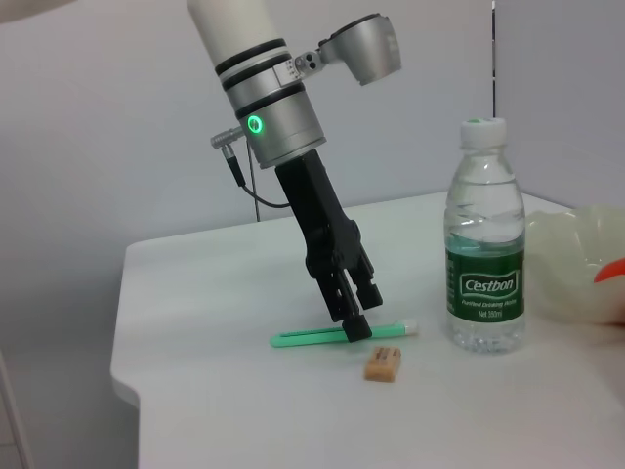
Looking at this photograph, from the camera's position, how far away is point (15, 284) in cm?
84.2

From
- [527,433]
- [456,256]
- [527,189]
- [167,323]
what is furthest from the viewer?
[527,189]

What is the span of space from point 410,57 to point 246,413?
65.4cm

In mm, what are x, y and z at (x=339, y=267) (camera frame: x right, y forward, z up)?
(16, 449, -24)

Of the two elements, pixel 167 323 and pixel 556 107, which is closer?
pixel 167 323

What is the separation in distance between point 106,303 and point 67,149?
0.761 ft

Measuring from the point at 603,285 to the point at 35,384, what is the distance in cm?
79.3

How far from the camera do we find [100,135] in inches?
32.16

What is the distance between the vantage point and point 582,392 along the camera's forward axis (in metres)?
0.41

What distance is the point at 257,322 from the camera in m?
0.56

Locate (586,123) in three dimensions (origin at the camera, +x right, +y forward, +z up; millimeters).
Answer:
(343, 767, 144)

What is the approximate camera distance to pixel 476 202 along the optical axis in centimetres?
44.0

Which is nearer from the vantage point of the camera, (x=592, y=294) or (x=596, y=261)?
(x=592, y=294)

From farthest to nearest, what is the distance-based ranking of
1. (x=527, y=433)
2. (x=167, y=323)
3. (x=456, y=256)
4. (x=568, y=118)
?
(x=568, y=118)
(x=167, y=323)
(x=456, y=256)
(x=527, y=433)

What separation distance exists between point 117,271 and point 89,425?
0.26 meters

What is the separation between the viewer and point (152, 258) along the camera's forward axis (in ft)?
2.53

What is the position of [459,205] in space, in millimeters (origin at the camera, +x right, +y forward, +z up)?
(106, 448, 23)

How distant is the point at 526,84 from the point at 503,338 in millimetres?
534

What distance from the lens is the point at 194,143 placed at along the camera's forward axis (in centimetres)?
85.4

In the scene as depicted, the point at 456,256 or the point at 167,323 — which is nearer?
the point at 456,256

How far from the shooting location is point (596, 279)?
50.0cm

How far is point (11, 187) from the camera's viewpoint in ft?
2.64

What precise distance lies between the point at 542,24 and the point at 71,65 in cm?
63.3
